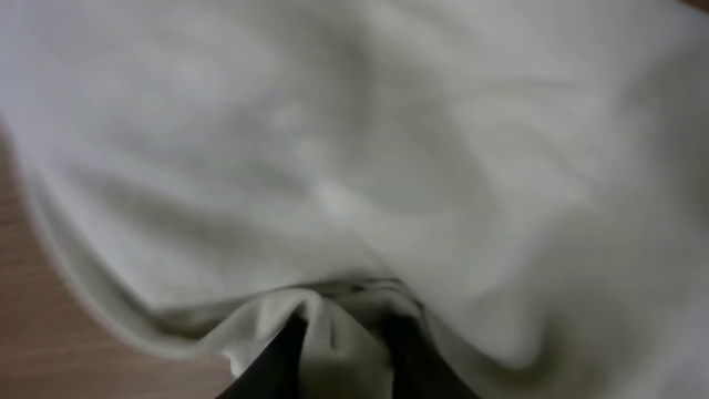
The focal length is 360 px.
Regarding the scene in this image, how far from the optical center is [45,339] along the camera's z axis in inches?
4.39

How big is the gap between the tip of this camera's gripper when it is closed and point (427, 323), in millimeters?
22

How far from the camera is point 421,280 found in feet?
0.325

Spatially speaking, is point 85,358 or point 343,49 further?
point 85,358

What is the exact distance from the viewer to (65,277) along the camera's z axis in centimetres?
10.5

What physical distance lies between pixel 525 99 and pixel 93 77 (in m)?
0.114

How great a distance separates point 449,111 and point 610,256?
0.059 meters

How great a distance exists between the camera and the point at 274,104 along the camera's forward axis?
94mm

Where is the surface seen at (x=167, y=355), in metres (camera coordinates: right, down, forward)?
(-0.056, 0.048, 0.109)

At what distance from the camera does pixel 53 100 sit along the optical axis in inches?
3.78

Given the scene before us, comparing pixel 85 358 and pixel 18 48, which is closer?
pixel 18 48

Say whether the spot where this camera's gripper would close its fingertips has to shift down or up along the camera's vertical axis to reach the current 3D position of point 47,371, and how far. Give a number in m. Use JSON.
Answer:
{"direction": "down", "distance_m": 0.021}

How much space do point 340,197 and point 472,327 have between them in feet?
0.169

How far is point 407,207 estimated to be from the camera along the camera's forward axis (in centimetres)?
9.9

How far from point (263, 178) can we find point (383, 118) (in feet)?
0.121

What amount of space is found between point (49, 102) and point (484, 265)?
0.126 m

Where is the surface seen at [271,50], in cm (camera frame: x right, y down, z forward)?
(-2.0, -3.8, 9.1)

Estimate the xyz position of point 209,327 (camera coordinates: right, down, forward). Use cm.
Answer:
(-4.2, 3.8, 10.6)

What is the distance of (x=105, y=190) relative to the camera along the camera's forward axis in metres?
0.100

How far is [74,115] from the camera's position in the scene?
0.097 meters

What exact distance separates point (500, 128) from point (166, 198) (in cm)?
9.3

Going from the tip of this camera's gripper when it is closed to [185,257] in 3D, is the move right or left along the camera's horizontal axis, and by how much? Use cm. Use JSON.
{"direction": "left", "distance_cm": 4.8}

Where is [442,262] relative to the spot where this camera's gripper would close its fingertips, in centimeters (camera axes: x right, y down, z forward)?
(2.5, -1.7, 0.4)

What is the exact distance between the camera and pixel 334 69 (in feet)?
0.304
